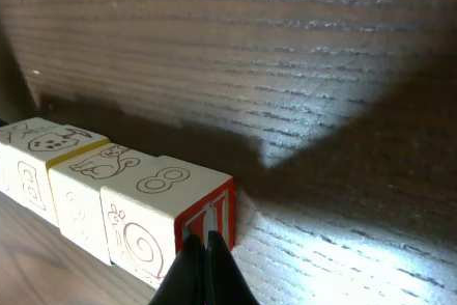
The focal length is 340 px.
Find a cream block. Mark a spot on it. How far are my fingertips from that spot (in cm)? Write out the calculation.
Where the fingertips would meet: pixel (196, 261), depth: about 9.5 cm
Cream block: pixel (94, 169), depth: about 11.4 cm
Forward = object depth - fingertip depth = 11.4 - 9.5 = 1.9 cm
Right of the fingertips: about -3.4 cm
Down from the fingertips: about -2.4 cm
Distance = sqrt(forward^2 + right^2 + down^2) = sqrt(1.9^2 + (-3.4)^2 + (-2.4)^2) = 4.6 cm
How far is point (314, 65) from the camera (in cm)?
8.1
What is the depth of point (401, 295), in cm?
8.5
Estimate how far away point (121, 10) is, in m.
0.115
